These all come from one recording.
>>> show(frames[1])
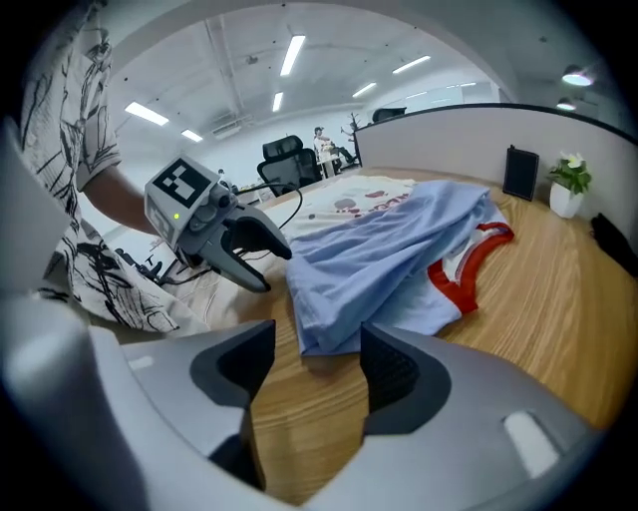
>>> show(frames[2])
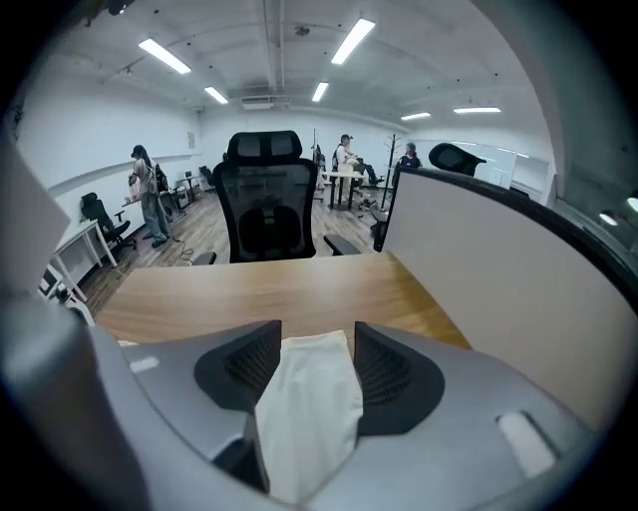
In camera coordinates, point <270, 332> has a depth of 81mm.
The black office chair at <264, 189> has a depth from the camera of 714mm.
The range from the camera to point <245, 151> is 629mm.
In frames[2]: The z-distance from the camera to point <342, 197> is 3743mm.
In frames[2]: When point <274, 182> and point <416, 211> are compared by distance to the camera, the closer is point <416, 211>.
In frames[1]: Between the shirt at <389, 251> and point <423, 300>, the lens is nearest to point <423, 300>.
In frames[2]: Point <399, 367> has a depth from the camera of 52mm.
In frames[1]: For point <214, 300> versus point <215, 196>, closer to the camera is point <215, 196>.
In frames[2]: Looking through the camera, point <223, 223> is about 2476mm away.
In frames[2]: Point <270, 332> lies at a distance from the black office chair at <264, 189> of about 768mm.
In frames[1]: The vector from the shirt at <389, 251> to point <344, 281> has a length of 73mm.
